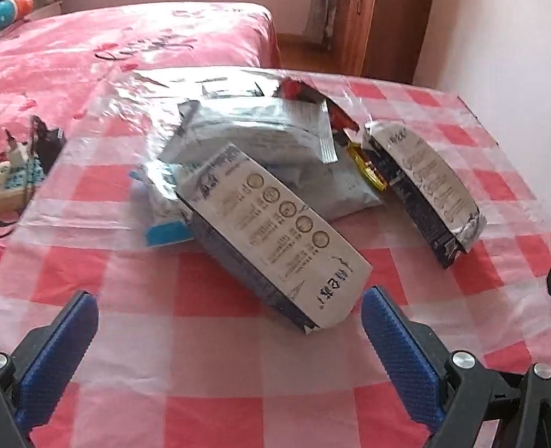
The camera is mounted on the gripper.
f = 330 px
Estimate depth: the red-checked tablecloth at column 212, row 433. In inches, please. The image puts the red-checked tablecloth at column 212, row 433 at a depth of 6.2 in.
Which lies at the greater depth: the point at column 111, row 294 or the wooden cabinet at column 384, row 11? Between the point at column 111, row 294 and the wooden cabinet at column 384, row 11, the one lying at greater depth is the wooden cabinet at column 384, row 11.
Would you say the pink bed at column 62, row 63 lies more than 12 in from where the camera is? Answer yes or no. Yes
